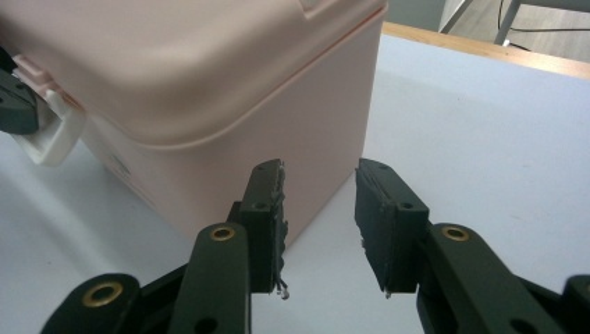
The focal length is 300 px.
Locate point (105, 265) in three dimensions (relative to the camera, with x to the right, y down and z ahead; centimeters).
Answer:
(-13.5, 7.1, 21.5)

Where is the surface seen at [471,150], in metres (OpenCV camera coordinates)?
(0.150, -0.013, 0.256)

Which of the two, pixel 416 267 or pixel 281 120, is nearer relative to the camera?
pixel 416 267

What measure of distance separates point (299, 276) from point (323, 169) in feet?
0.235

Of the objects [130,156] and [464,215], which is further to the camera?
[464,215]

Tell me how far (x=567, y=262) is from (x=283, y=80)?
0.688 ft

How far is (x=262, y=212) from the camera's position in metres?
0.074

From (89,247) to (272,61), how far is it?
210mm

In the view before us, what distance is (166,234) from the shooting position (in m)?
0.227

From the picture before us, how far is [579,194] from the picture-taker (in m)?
0.219

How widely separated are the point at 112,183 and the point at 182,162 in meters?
0.199

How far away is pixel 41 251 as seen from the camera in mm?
227

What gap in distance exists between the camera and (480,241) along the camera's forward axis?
0.066m

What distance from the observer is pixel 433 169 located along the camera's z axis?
246 millimetres

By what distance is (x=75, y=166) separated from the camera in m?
0.286

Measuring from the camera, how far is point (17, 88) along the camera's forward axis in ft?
0.481

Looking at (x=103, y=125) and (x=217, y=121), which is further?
(x=103, y=125)
